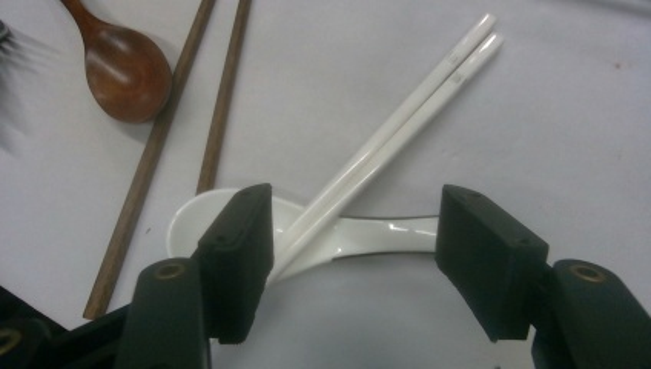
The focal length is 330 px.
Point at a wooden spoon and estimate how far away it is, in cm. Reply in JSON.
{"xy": [128, 66], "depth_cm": 15.8}
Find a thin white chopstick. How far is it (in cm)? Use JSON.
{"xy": [386, 143], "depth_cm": 15.5}
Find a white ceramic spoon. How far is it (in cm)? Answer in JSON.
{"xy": [355, 236], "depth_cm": 13.5}
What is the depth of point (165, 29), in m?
0.183
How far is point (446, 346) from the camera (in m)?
0.135
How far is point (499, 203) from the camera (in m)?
0.144
